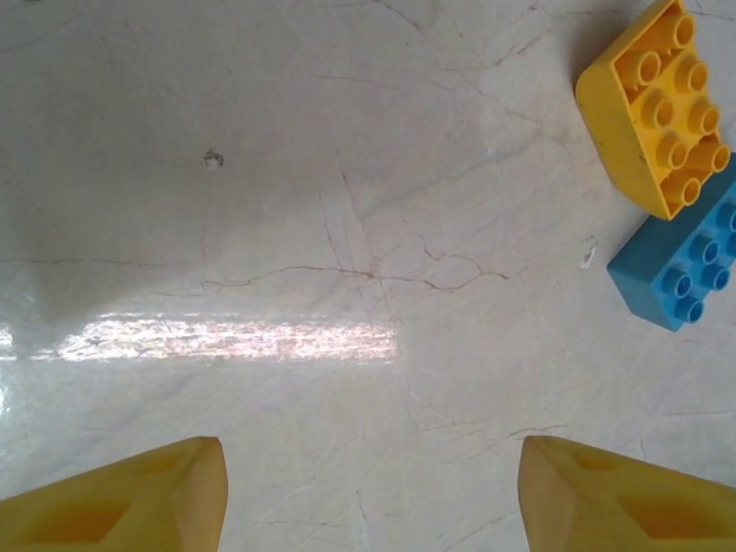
Between the point at <53, 345> and the point at <573, 226>, the one that lies farther from the camera is the point at <573, 226>.
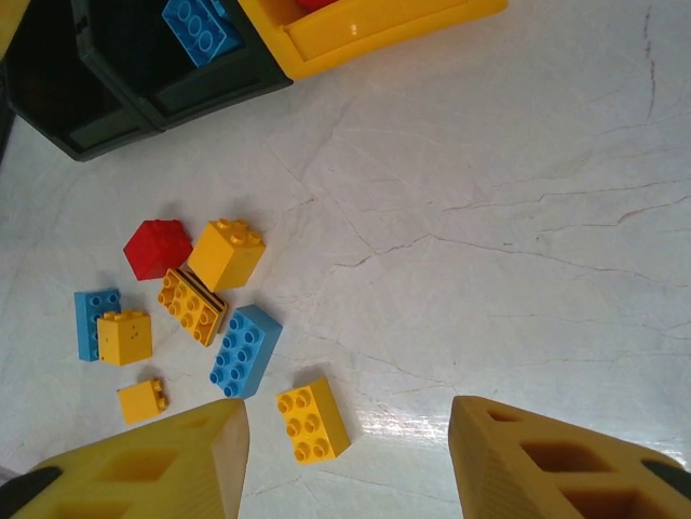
Between the point at <53, 71> and the point at <243, 111>, the one that lies farther from the camera is the point at <53, 71>.
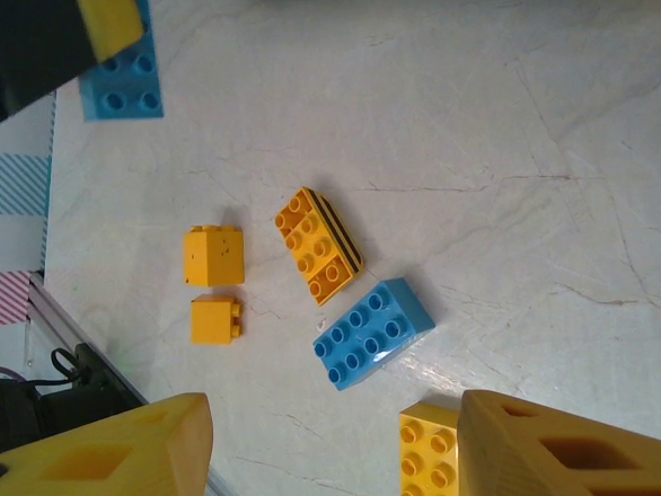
Between the point at <478, 321> and the point at <210, 162>, the one that lies farther from the camera is the point at <210, 162>.
